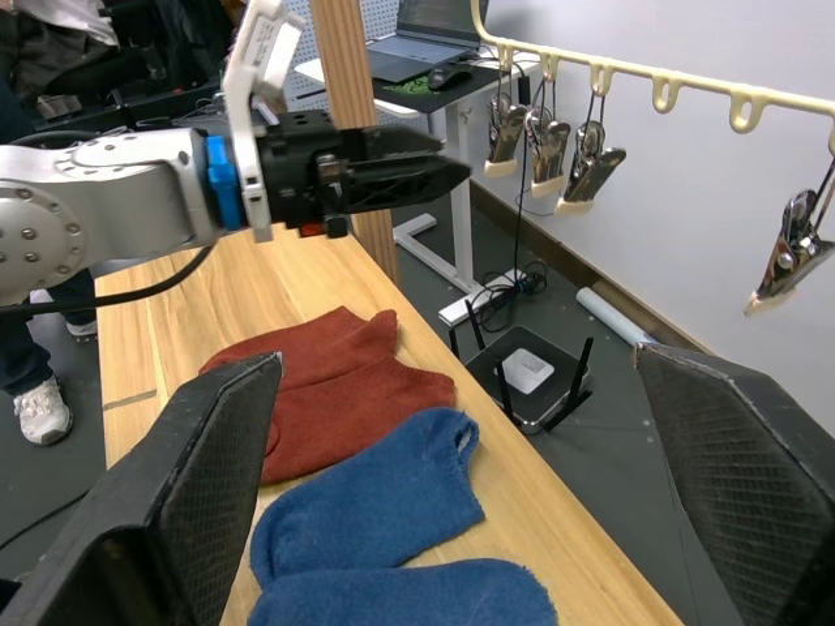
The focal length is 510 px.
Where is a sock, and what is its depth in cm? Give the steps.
Pixel: (401, 496)
Edge pixels: (253, 569), (470, 457)
Size in pixels = √((470 − 253)² + (569 − 457)²) = 244 px
Actual size ≈ 15.4 cm
Depth = focal length × actual size / size in pixels = 510 × 15.4 / 244 = 32.2 cm
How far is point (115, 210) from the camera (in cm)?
23.1
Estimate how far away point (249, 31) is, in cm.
22.2
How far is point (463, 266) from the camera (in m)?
1.426
